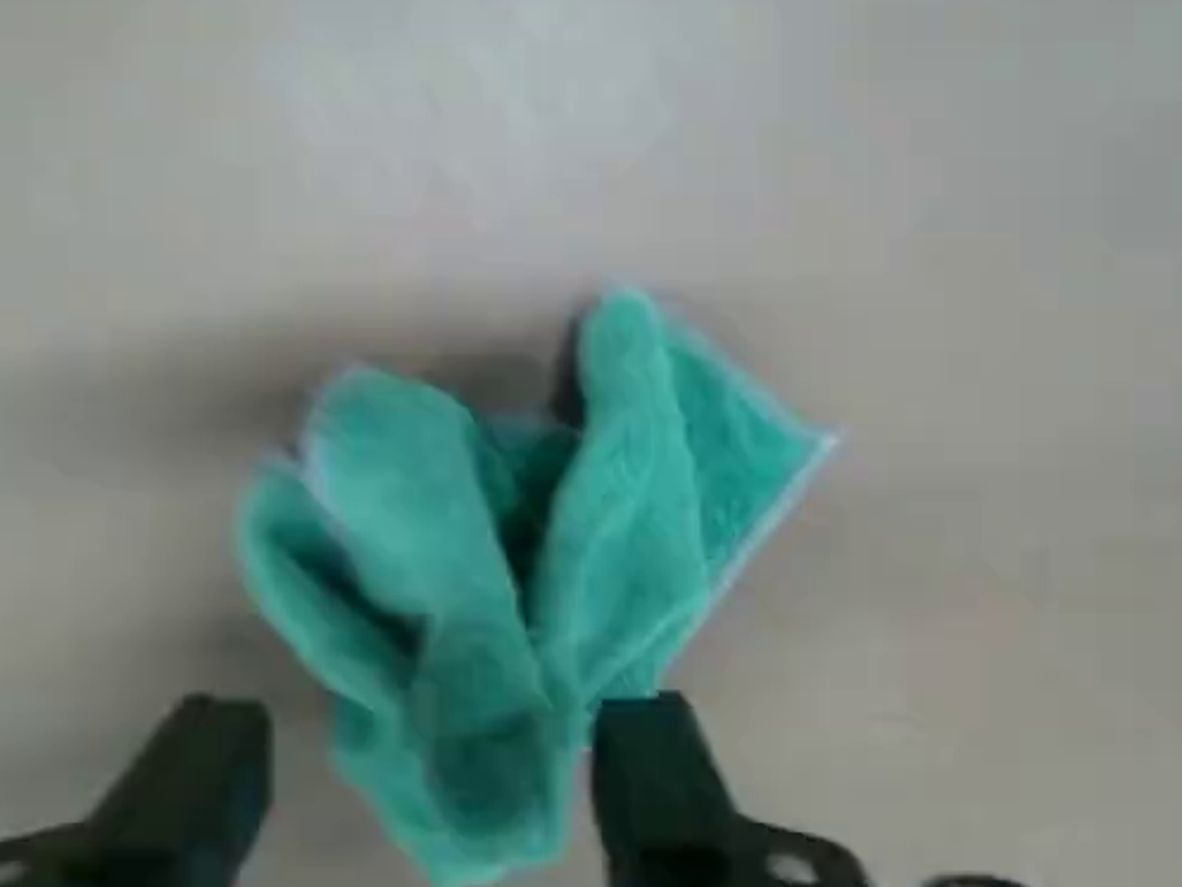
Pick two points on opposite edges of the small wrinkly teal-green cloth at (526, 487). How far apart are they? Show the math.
Real size ≈ 13.6 cm
Edge pixels: (340, 768), (650, 303)
Size in pixels = √((650 − 340)² + (768 − 303)²) = 559 px
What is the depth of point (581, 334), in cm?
22.2
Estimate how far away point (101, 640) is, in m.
0.236
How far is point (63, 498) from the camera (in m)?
0.228
